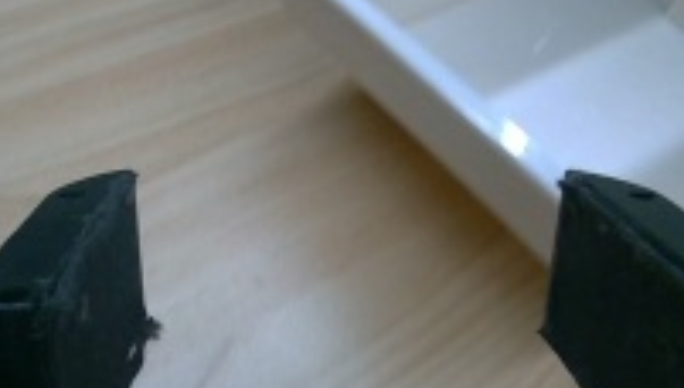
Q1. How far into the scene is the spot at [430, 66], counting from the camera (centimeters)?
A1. approximately 18.5 centimeters

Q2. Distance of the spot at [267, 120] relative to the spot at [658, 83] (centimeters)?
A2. approximately 14.0 centimeters

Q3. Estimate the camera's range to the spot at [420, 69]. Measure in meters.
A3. approximately 0.184 meters

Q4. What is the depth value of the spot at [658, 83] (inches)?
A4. approximately 10.6 inches

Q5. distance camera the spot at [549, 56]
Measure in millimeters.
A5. approximately 270 millimeters

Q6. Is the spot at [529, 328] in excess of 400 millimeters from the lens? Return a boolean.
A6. false

